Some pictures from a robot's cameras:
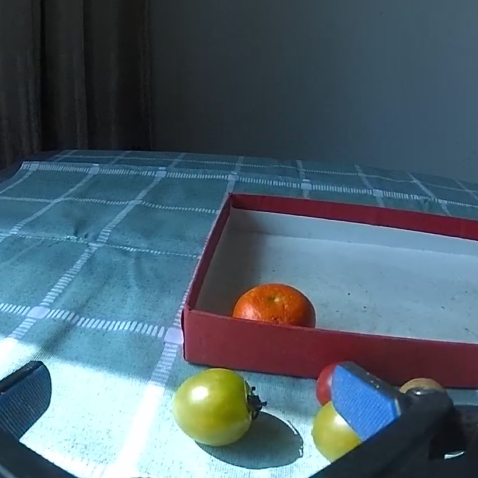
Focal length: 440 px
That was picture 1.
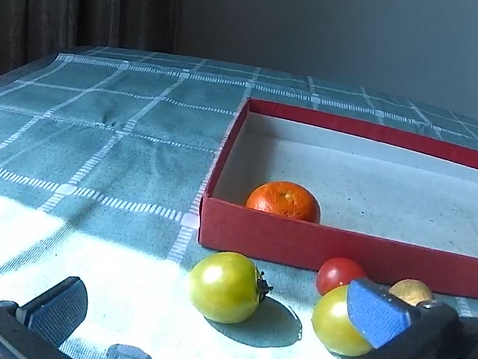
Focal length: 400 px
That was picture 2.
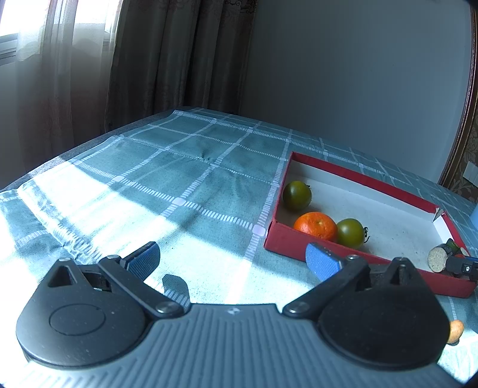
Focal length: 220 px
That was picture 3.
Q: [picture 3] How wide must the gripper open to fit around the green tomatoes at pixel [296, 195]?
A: 0.035 m
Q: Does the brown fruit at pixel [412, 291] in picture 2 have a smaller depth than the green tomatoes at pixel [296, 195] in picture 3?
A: yep
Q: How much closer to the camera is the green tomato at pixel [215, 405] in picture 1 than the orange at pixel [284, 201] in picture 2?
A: 0.054 m
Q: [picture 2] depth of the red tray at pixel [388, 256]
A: 0.202 m
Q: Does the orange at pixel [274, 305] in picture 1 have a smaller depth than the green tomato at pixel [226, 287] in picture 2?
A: nope
